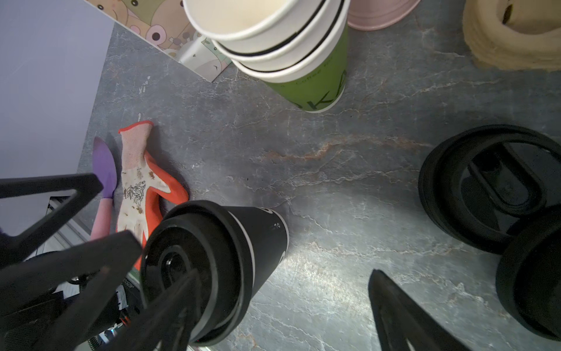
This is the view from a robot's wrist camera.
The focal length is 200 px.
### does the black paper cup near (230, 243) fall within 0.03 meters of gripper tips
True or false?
False.

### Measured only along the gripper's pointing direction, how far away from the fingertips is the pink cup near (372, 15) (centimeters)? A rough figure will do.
17

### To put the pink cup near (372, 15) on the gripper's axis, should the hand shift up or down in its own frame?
up

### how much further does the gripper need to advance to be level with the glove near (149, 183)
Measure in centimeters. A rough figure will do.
19

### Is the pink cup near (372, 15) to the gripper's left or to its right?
right

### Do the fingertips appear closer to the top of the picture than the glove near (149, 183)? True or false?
False.

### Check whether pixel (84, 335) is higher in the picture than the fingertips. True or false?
False.

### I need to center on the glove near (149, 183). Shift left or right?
left

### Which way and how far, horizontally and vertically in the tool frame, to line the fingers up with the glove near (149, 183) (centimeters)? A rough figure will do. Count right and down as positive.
(-20, 6)

